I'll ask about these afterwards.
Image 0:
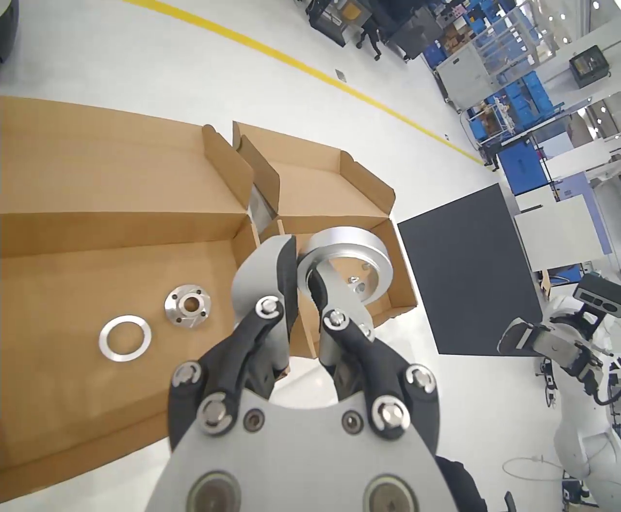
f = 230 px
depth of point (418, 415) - 6.4 cm
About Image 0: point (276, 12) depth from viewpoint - 188.1 cm
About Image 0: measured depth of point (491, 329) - 101.6 cm
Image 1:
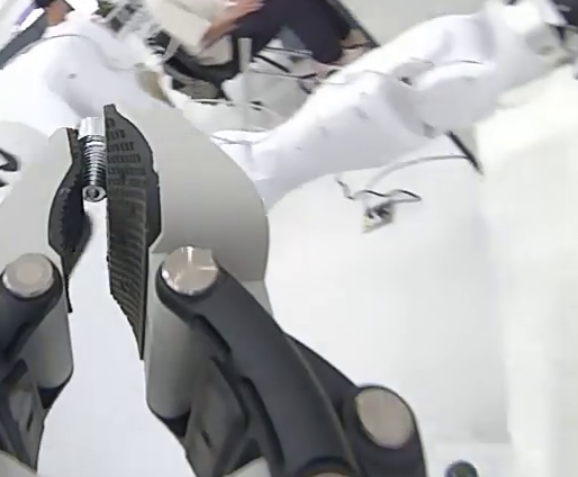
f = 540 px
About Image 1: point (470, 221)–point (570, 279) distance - 101.5 cm
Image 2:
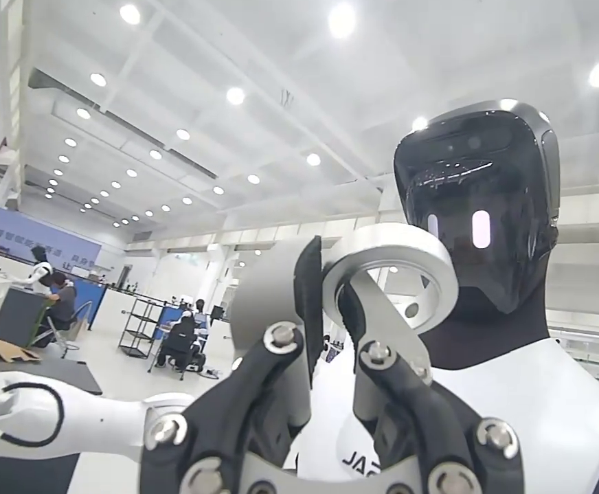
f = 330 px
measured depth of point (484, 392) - 24.6 cm
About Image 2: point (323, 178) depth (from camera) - 705.2 cm
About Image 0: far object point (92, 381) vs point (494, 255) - Point (494, 255)
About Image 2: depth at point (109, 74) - 603.5 cm
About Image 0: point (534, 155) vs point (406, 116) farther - Point (534, 155)
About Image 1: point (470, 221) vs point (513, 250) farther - Point (470, 221)
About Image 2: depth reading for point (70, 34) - 546.5 cm
